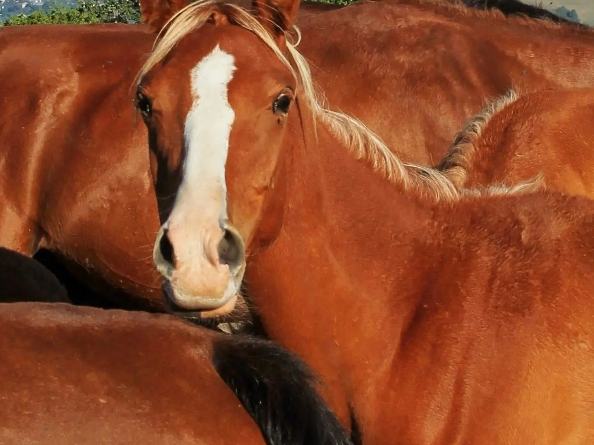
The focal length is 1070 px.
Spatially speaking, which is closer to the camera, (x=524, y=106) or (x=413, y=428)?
(x=413, y=428)

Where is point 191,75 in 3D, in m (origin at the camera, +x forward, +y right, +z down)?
(2.74, -0.27, -0.37)

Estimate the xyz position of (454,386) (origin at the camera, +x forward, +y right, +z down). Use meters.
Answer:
(2.78, 0.41, 0.43)

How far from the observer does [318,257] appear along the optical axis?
9.72 feet

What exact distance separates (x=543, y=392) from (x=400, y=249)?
1.85ft

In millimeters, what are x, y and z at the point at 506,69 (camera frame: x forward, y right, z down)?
(5509, 1080, -789)

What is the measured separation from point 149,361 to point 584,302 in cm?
130

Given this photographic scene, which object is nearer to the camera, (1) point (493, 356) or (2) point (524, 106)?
(1) point (493, 356)

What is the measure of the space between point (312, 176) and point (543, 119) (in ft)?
5.72

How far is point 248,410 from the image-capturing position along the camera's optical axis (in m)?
2.16

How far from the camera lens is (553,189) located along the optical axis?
3.44 meters

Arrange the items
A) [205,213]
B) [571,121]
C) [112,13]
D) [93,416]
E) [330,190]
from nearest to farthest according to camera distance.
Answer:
[93,416] → [205,213] → [330,190] → [571,121] → [112,13]

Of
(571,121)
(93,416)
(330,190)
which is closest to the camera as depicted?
(93,416)

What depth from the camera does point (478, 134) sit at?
4.32 meters

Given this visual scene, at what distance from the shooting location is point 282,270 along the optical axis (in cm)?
294

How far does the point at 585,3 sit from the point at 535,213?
69.2 metres

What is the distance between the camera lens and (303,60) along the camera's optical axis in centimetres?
304

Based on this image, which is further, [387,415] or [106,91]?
[106,91]

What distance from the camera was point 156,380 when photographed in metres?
2.11

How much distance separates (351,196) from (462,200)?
0.35m

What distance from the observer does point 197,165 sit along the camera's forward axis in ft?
8.48

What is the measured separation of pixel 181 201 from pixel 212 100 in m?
0.31

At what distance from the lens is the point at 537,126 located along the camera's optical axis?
4.36 m
